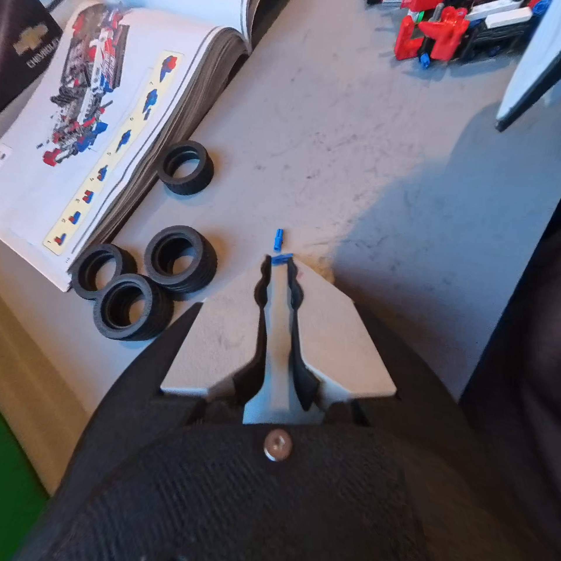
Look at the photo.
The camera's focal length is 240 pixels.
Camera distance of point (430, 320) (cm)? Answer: 13.8 centimetres
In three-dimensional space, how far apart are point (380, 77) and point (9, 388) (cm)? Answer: 36.9 centimetres
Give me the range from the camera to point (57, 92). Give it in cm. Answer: 23.4 centimetres
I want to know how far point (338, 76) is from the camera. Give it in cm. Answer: 20.0 centimetres
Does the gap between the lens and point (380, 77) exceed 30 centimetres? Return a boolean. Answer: False
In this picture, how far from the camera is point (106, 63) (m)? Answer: 0.218 metres
